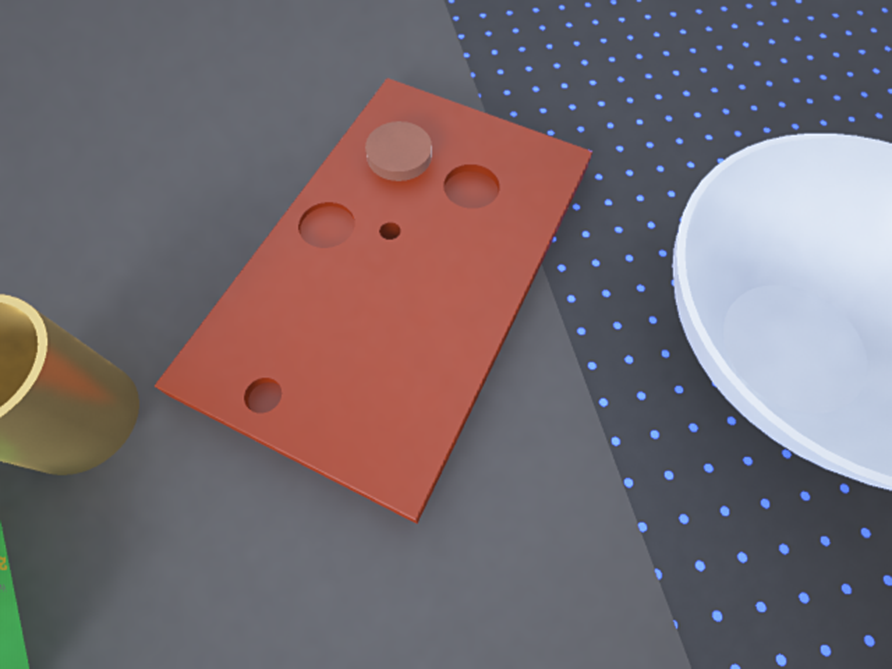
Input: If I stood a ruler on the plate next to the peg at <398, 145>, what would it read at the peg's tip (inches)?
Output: 0.3 inches
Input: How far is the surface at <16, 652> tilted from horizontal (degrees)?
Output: 90°
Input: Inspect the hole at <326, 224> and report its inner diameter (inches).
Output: 1.1 inches
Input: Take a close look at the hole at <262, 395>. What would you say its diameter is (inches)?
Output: 0.6 inches
